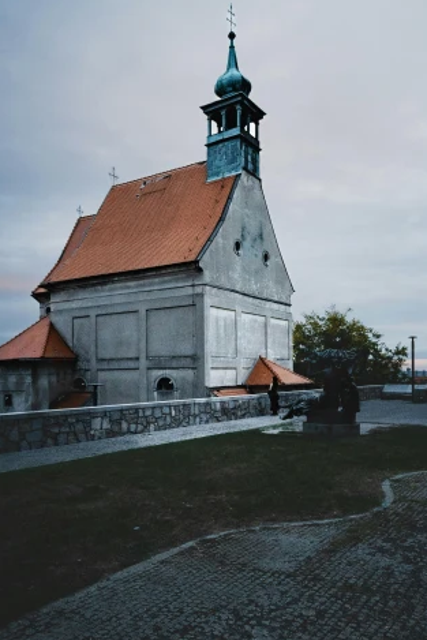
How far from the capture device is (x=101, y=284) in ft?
92.0

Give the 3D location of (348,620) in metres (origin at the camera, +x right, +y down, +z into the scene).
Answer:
(1.10, 2.44, 3.76)

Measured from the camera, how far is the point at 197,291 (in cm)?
2460

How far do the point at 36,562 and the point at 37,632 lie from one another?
4.75 ft

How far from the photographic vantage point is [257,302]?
28393mm

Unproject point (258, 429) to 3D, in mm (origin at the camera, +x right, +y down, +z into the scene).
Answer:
(1454, 3561, 15753)

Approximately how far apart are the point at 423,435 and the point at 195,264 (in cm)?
1378

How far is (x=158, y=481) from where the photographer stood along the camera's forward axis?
8.59 meters

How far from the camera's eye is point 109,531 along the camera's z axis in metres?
5.97

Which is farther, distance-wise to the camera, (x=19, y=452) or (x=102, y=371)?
(x=102, y=371)

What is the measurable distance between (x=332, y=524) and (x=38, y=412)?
8.61m

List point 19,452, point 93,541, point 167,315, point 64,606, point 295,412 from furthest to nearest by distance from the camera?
point 167,315 → point 295,412 → point 19,452 → point 93,541 → point 64,606

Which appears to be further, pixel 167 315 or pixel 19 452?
pixel 167 315

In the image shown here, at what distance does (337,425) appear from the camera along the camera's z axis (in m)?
14.2

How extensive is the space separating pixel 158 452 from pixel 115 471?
2190 mm

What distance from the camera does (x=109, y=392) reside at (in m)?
27.0

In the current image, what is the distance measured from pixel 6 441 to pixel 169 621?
29.8ft

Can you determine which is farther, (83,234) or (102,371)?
(83,234)

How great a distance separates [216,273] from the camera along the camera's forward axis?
25447mm

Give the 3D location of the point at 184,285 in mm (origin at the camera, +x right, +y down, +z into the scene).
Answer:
(-1414, -1555, 25003)

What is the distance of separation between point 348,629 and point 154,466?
22.0 feet

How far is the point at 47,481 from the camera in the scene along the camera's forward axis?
8.61m

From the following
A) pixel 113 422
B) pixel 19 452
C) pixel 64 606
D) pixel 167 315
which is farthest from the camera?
pixel 167 315
